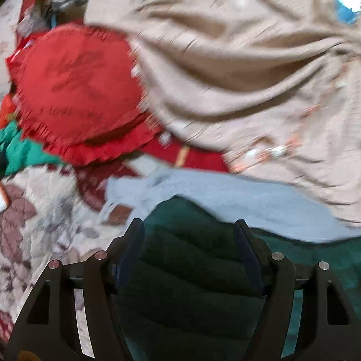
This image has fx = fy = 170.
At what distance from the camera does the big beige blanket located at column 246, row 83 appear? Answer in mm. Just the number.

294

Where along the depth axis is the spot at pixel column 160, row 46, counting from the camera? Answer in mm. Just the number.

265

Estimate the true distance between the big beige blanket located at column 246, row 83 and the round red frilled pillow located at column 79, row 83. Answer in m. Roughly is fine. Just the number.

0.33

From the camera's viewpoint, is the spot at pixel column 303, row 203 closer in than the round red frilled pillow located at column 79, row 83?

no

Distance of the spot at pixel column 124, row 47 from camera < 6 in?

no

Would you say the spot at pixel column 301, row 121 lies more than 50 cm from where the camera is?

no

